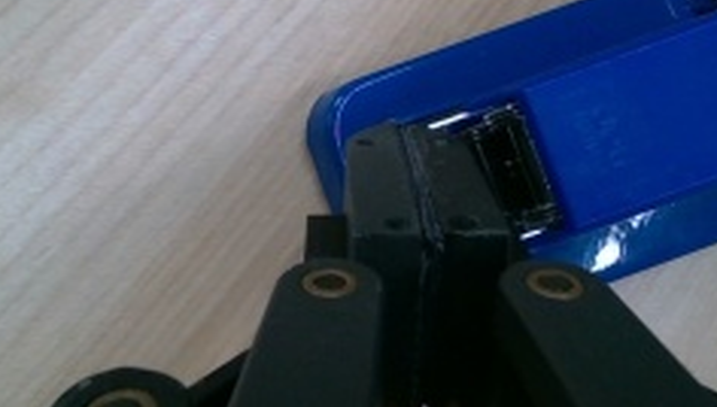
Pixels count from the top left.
Operator: Looking at this photo, is pixel [557, 356] or pixel [235, 56] farther from where the picture was taken? Reply in plain English.
Robot: Of pixel [557, 356] and pixel [235, 56], the more remote from the camera is pixel [235, 56].
Operator: Let me check the distance from pixel [77, 311] to pixel [235, 56]. (Unit: cm) Reply in plain English.
Robot: In the real scene, pixel [77, 311] and pixel [235, 56] are separated by 5.2 cm, point to point.
Operator: Say which is nearer to the lens: pixel [77, 311] or pixel [508, 7]. Reply in plain English.
Robot: Comparing pixel [77, 311] and pixel [508, 7], the smaller distance from the camera belongs to pixel [77, 311].
Operator: What's the distance to pixel [645, 247] from the camera position? (Unit: cm) Reply in plain English.
Robot: Relative to the camera, pixel [645, 247] sits at a depth of 12.1 cm.
